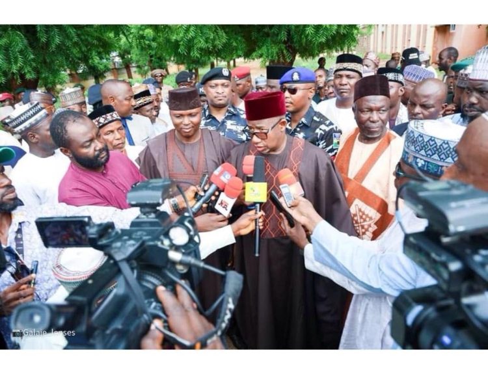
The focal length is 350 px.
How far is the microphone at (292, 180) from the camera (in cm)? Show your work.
Opposite edges: (283, 168), (302, 196)
Actual span across the line of sight ≈ 19.2 cm
Apparent span = √((302 − 283)² + (196 − 168)²) = 34 px
Depth = focal length × actual span / apparent span = 350 × 19.2 / 34 = 197.6 cm
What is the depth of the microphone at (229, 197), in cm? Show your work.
Opposite edges: (239, 177), (220, 213)
Actual span across the line of sight ≈ 23.8 cm
Apparent span = √((239 − 220)² + (213 − 177)²) = 41 px
Depth = focal length × actual span / apparent span = 350 × 23.8 / 41 = 203.2 cm
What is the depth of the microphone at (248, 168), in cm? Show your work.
Opposite edges: (249, 155), (247, 181)
Actual span across the line of sight ≈ 17.1 cm
Apparent span = √((249 − 247)² + (181 − 155)²) = 26 px
Depth = focal length × actual span / apparent span = 350 × 17.1 / 26 = 230.2 cm
